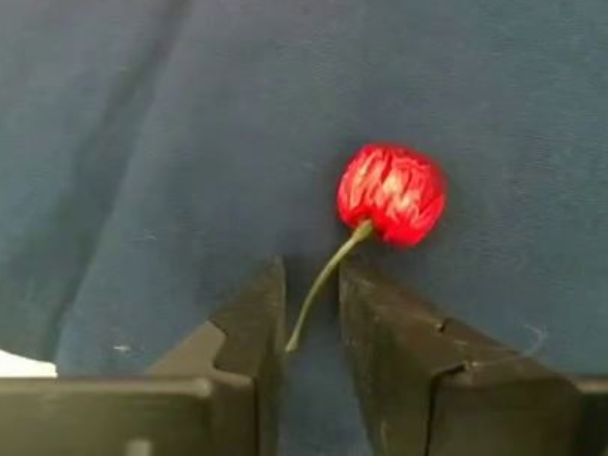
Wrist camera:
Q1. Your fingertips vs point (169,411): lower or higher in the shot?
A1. Higher.

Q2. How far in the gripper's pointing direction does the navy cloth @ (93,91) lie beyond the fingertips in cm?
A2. Approximately 1.9 cm.

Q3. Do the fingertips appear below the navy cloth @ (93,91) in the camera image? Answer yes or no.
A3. Yes.

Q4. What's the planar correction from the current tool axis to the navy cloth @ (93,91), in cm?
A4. 5.1 cm left and 3.8 cm up.

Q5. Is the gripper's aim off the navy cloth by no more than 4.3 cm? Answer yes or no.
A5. No.

